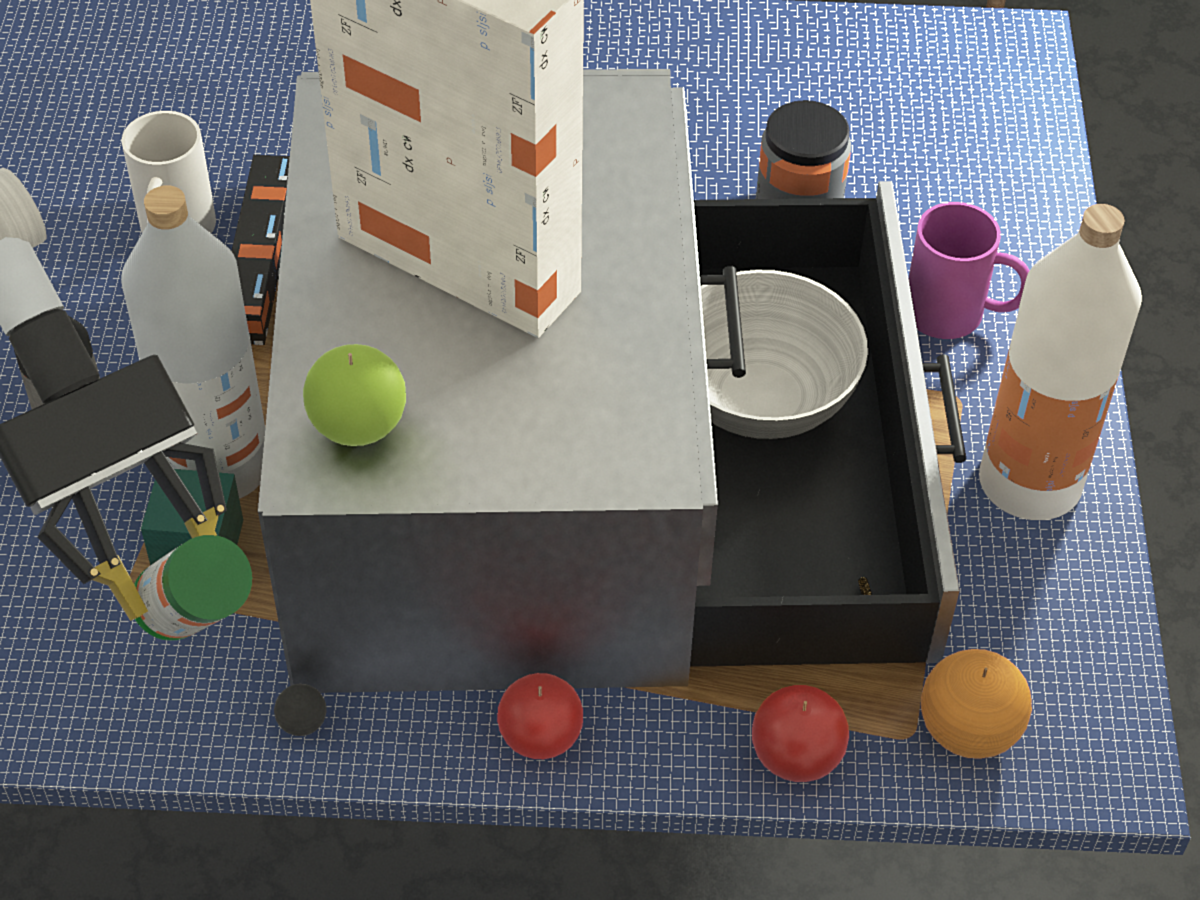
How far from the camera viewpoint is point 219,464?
1735 millimetres

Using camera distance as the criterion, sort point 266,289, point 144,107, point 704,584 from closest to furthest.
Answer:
point 704,584 < point 266,289 < point 144,107

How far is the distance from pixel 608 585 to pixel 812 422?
286 mm

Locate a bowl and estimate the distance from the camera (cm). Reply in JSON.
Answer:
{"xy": [782, 354], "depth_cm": 186.2}

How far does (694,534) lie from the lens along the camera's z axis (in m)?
1.511

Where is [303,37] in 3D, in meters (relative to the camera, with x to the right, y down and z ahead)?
(-0.300, -0.417, 2.146)

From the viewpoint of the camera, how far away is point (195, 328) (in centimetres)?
160.7

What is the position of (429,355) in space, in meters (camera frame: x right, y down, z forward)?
(-0.126, -0.070, 1.574)

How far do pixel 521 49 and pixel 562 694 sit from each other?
49.5cm

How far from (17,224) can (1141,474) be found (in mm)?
1898

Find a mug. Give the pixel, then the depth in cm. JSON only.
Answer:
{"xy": [170, 162], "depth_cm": 187.5}

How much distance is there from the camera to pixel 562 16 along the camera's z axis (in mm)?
1382

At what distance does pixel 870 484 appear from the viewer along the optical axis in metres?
1.783

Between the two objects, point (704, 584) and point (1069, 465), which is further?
point (1069, 465)

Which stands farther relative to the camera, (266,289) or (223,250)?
(266,289)

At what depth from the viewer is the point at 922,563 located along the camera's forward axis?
1638mm

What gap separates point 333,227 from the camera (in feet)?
5.434

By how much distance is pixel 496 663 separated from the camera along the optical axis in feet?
5.361

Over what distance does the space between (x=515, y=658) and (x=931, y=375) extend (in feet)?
1.603
